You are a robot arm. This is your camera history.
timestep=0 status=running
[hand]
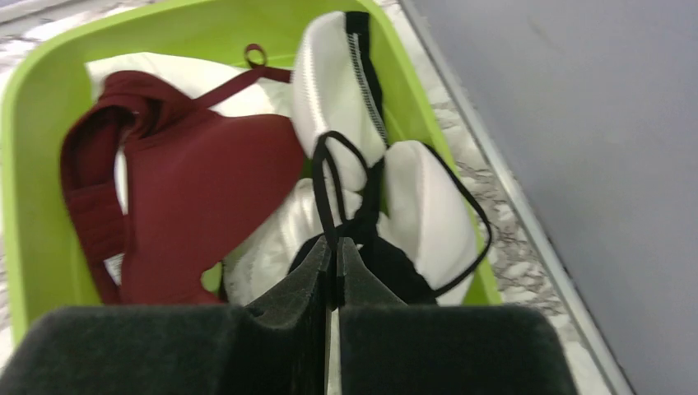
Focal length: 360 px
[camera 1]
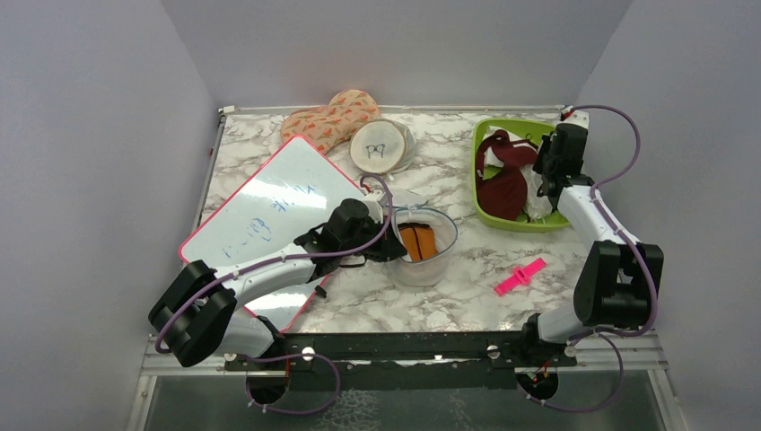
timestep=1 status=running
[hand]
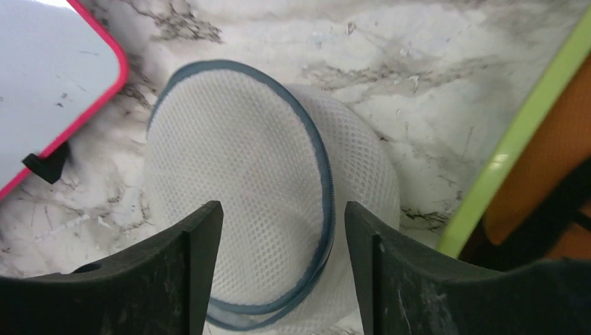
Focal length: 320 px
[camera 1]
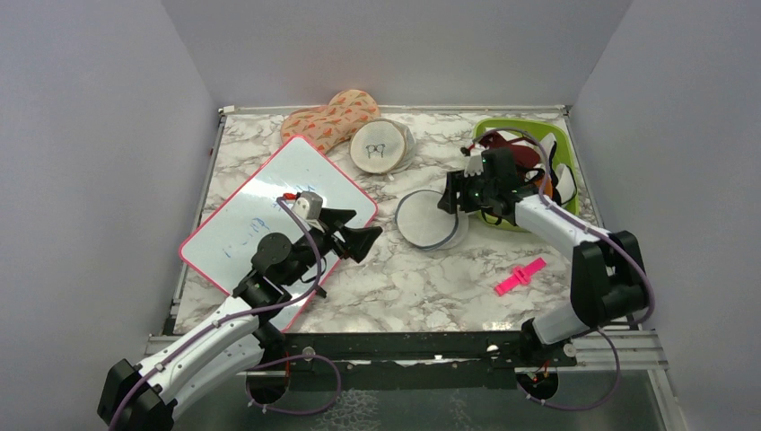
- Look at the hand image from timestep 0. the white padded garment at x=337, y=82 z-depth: 233 millimeters
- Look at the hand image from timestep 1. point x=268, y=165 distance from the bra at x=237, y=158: 26 millimeters
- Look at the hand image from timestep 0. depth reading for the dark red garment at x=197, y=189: 205 millimeters
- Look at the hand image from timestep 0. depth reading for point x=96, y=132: 246 millimeters
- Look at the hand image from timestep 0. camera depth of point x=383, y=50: 267 millimeters
